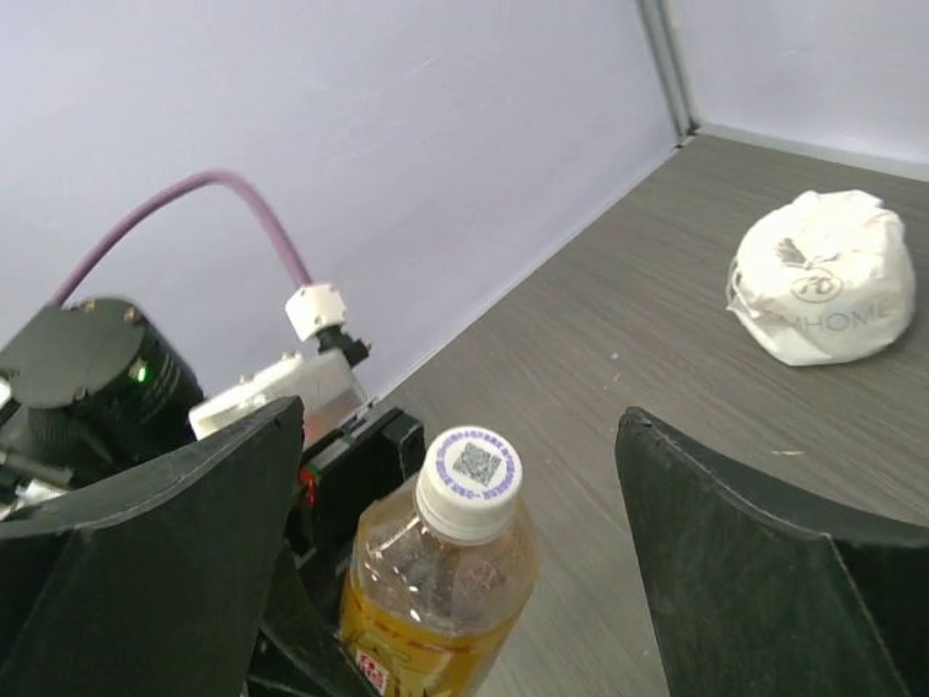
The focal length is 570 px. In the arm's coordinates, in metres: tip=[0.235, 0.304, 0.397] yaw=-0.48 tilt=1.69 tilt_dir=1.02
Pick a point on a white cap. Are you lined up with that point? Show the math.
White cap: pixel (469, 482)
Going straight down, the gripper lands at: (520, 494)
Error right in the picture: about -0.013 m
Error up in the picture: about 0.003 m
Picture right, in the arm's axes = (cos(yaw), sin(yaw)) = (cos(-0.48), sin(-0.48)) = (0.887, -0.462)
Picture up, in the arm's axes = (-sin(yaw), cos(yaw)) = (0.462, 0.887)
Move = error right * picture right + error up * picture up = -0.013 * (0.887, -0.462) + 0.003 * (0.462, 0.887) = (-0.010, 0.009) m
Target = tip + move = (0.235, 0.304) + (-0.010, 0.009) = (0.225, 0.313) m
Length of the move = sqrt((-0.010)^2 + 0.009^2) = 0.013 m
Lined up (within 0.02 m)? 0.013 < 0.02, so yes
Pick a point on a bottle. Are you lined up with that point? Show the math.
Bottle: pixel (440, 580)
Going straight down, the gripper lands at: (520, 494)
Error right in the picture: about -0.036 m
Error up in the picture: about -0.013 m
Picture right, in the arm's axes = (cos(yaw), sin(yaw)) = (cos(-0.48), sin(-0.48)) = (0.887, -0.462)
Picture up, in the arm's axes = (-sin(yaw), cos(yaw)) = (0.462, 0.887)
Move = error right * picture right + error up * picture up = -0.036 * (0.887, -0.462) + (-0.013) * (0.462, 0.887) = (-0.038, 0.005) m
Target = tip + move = (0.235, 0.304) + (-0.038, 0.005) = (0.197, 0.309) m
Length of the move = sqrt((-0.038)^2 + 0.005^2) = 0.038 m
Lined up (within 0.02 m)? 0.038 >= 0.02, so no
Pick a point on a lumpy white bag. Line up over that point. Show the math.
Lumpy white bag: pixel (820, 289)
Going straight down, the gripper lands at: (520, 494)
Error right in the picture: about 0.179 m
Error up in the picture: about 0.266 m
Picture right, in the arm's axes = (cos(yaw), sin(yaw)) = (cos(-0.48), sin(-0.48)) = (0.887, -0.462)
Picture up, in the arm's axes = (-sin(yaw), cos(yaw)) = (0.462, 0.887)
Move = error right * picture right + error up * picture up = 0.179 * (0.887, -0.462) + 0.266 * (0.462, 0.887) = (0.282, 0.153) m
Target = tip + move = (0.235, 0.304) + (0.282, 0.153) = (0.517, 0.457) m
Length of the move = sqrt(0.282^2 + 0.153^2) = 0.321 m
Lined up to begin with (within 0.02 m)? 0.321 >= 0.02, so no
